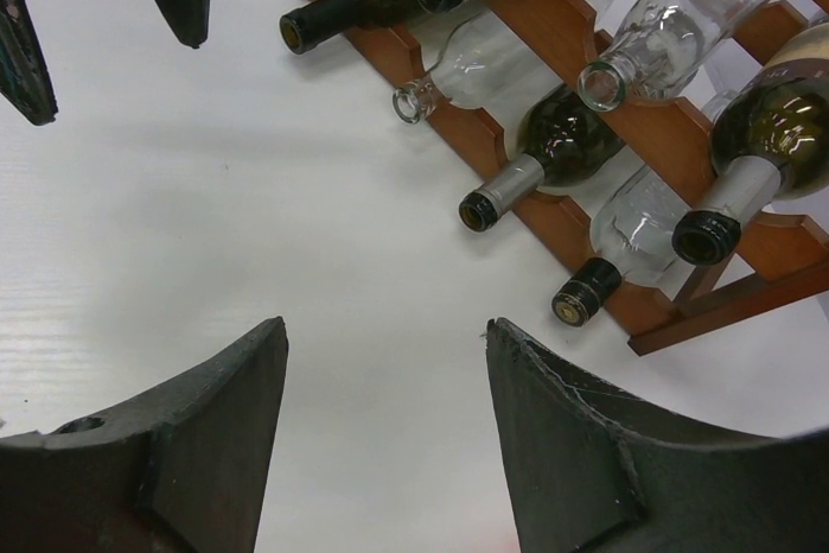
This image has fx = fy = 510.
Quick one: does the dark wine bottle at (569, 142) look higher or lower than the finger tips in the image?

higher

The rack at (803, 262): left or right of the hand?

right

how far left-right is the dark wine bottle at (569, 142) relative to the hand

13.6 cm to the right

